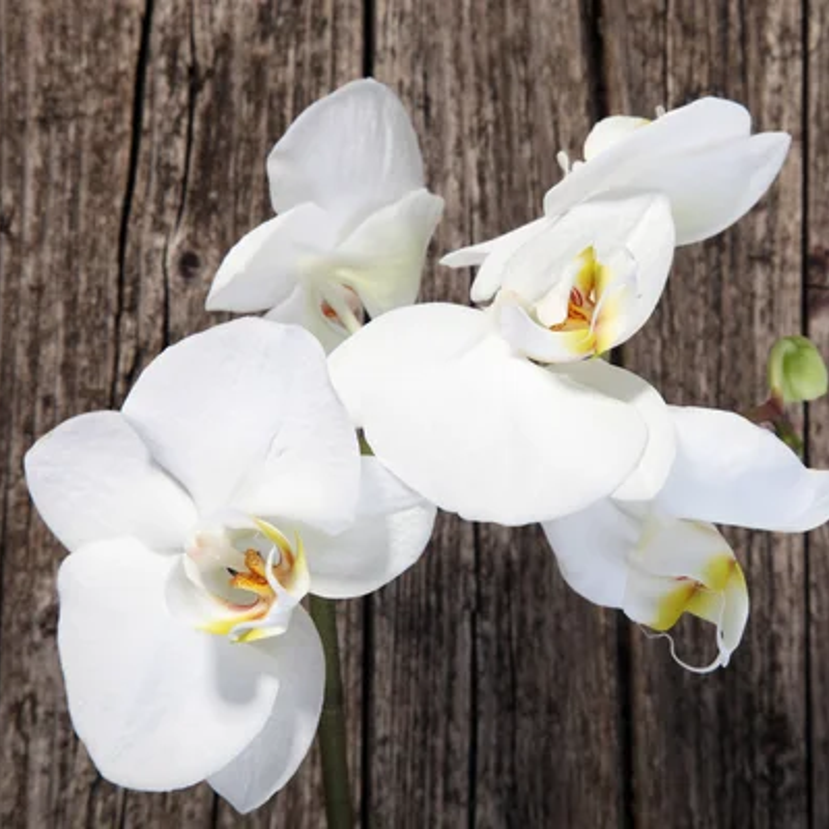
width (the white orchid flower at [212, 560]) ... 9.4 cm
the orchid lip at [245, 579] breadth ... 2.5 cm
length estimate for the white petal at [479, 417] ... 5.9 cm
distance from camera to the white petal at [479, 417] ... 35.0 cm
distance from camera to the orchid lip at [245, 579] ... 35.1 cm
